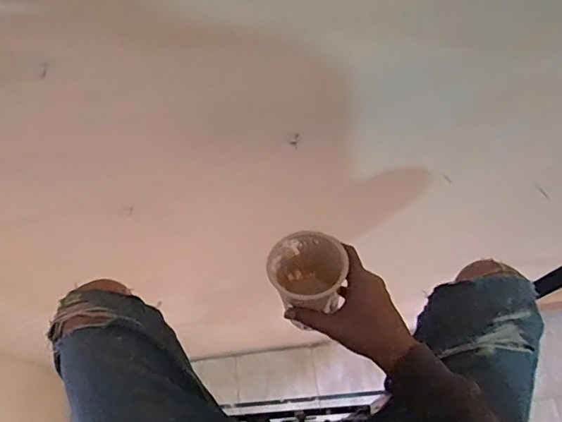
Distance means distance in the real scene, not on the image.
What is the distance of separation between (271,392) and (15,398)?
1.144m

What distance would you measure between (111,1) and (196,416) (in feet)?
1.559

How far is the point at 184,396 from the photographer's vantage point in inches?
22.97

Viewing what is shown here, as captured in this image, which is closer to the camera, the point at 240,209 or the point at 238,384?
the point at 240,209

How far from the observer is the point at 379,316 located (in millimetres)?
559

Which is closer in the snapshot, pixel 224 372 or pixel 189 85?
pixel 189 85

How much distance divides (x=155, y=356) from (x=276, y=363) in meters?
1.954

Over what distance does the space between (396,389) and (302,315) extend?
12.7 cm

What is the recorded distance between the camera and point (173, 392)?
22.92 inches

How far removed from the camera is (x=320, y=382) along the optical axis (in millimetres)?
2429

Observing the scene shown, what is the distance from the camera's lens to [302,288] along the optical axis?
63.1 centimetres

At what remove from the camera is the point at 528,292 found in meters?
0.637

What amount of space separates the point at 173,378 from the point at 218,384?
2031mm

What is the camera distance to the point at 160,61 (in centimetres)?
62.0

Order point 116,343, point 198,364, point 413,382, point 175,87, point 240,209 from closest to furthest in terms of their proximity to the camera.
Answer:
point 413,382, point 116,343, point 175,87, point 240,209, point 198,364

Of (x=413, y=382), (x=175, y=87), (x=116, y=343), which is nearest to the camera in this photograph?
(x=413, y=382)

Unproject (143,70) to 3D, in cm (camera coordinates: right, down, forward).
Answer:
(-17.2, -17.5, 62.1)

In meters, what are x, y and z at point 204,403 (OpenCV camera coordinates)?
(-0.091, 0.228, 0.590)

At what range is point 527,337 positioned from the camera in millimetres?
607

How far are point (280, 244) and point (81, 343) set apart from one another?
26.7cm

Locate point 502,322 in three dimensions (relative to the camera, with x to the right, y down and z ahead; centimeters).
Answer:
(26.9, 13.6, 60.6)

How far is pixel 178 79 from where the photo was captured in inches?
25.64

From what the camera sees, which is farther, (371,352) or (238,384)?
(238,384)
